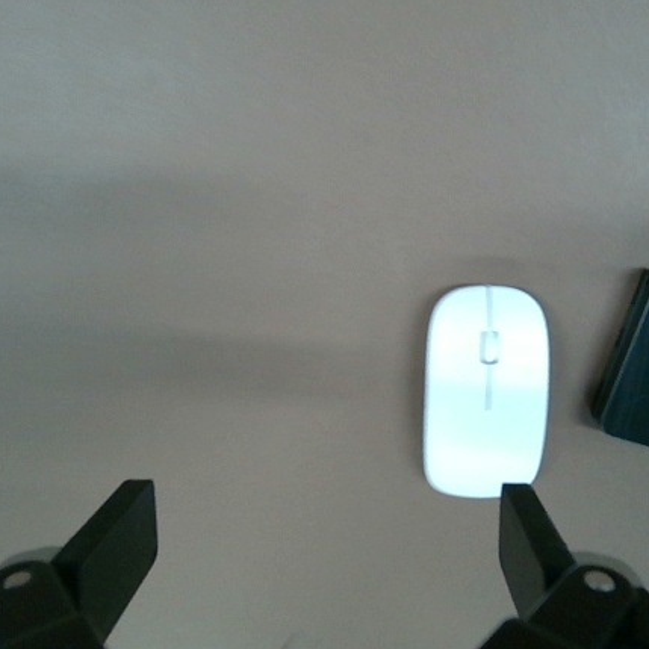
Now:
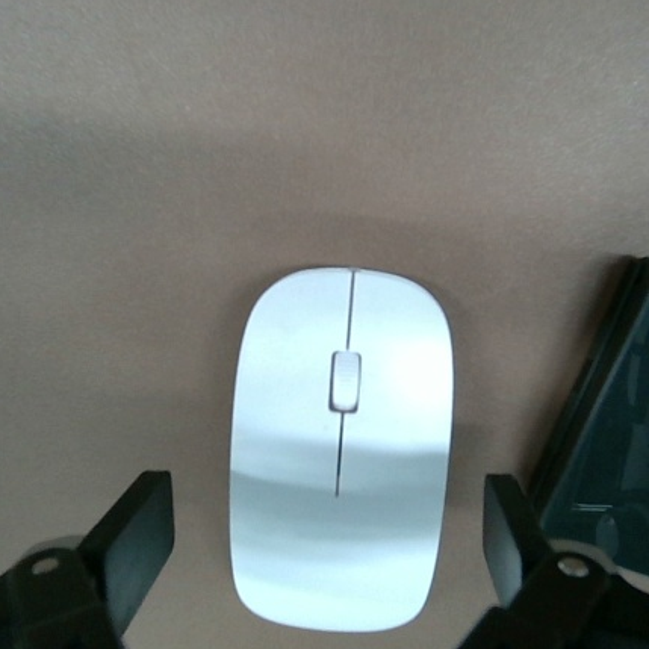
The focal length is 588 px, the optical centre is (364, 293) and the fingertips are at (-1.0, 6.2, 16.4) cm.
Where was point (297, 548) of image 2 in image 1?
[467, 438]
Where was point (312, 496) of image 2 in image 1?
[474, 410]
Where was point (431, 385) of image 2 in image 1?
[536, 346]
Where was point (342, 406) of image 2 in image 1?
[488, 360]
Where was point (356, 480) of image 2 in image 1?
[498, 402]
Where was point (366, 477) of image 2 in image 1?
[503, 401]
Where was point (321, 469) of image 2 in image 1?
[478, 395]
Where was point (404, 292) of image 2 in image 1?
[517, 297]
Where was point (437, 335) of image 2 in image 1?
[537, 321]
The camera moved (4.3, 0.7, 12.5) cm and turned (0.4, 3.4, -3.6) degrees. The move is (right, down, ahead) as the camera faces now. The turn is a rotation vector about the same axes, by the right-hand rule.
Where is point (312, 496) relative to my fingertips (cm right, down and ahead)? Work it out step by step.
In image 1: (474, 410)
Lens distortion: small
Corrected for the turn = (474, 410) rotated by (-0.4, -3.4, 3.6) degrees = (431, 419)
Parallax in x = 431 - 312 = 119 px
Pixels from centre = 431 - 364 = 67 px
Depth = (focal length * move right - pixels from centre * move ahead) / parallax = (588 * 4.3 - 67 * 12.5) / 119 = (2528.4 - 837.5) / 119 = 1690.9 / 119 = 14.2 cm
Right of the camera = (x - centre x) * depth / focal length = (312 - 364) * 14.2 / 588 = -1.3 cm
Down from the camera = (y - centre y) * depth / focal length = (496 - 293) * 14.2 / 588 = 4.9 cm
From the fingertips = (right, down, depth) - fingertips = (-1.3, 4.9, 14.2) - (-1.0, 6.2, 16.4) = (-0.3, -1.3, -2.2) cm
If I closed now, would that point be between the fingertips? maybe
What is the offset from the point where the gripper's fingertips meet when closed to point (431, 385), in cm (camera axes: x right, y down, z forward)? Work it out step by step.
In image 1: (536, 346)
Lens distortion: small
Corrected for the turn = (536, 346) rotated by (-0.4, -3.4, 3.6) degrees = (495, 359)
Parallax in x = 495 - 431 = 64 px
Pixels from centre = 495 - 364 = 131 px
Depth = (focal length * move right - pixels from centre * move ahead) / parallax = (588 * 4.3 - 131 * 12.5) / 64 = (2528.4 - 1637.5) / 64 = 890.9 / 64 = 13.9 cm
Right of the camera = (x - centre x) * depth / focal length = (431 - 364) * 13.9 / 588 = 1.6 cm
Down from the camera = (y - centre y) * depth / focal length = (385 - 293) * 13.9 / 588 = 2.2 cm
From the fingertips = (right, down, depth) - fingertips = (1.6, 2.2, 13.9) - (-1.0, 6.2, 16.4) = (2.6, -4.0, -2.5) cm
If I closed now, would that point be between the fingertips? no
